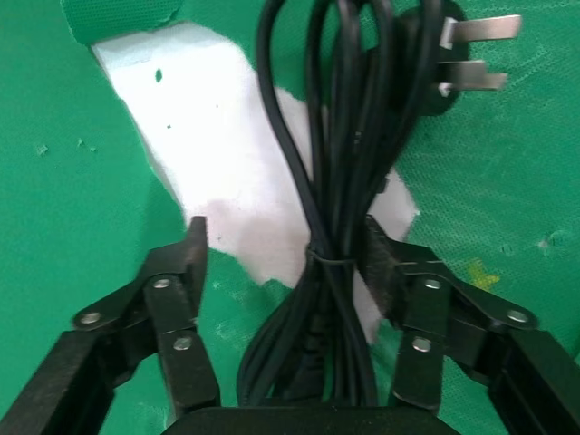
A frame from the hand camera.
Depth-wise, the spot at 57,178 or the spot at 286,141: which comes first? Tell me briefly.
Answer:
The spot at 286,141.
From the camera, how far is the spot at 462,395? Tell me briefly.
Answer:
Depth: 6.8 inches.
which one is more distant the spot at 233,209 or the spot at 329,110
Answer in a sentence.
Answer:
It's the spot at 233,209.
Estimate the distance between the camera and the spot at 291,373. Tell me briefly.
Answer:
Around 6.6 inches.
Judging from the image, how far is the spot at 329,110 from the spot at 273,255? Tell me briefly.
Answer:
About 2.8 inches.
